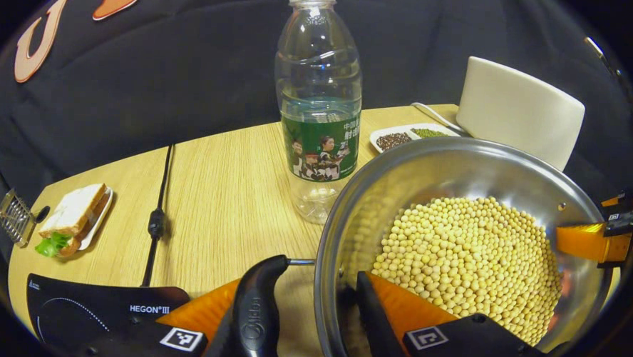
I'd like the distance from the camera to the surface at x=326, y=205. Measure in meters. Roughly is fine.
0.20 meters
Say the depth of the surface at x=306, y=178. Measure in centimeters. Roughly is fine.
18 centimeters
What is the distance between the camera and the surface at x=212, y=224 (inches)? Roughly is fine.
9 inches
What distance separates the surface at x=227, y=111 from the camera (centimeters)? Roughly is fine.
39 centimeters
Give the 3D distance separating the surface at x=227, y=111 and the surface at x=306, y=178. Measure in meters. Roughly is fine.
0.30 meters
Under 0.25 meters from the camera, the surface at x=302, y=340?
Yes
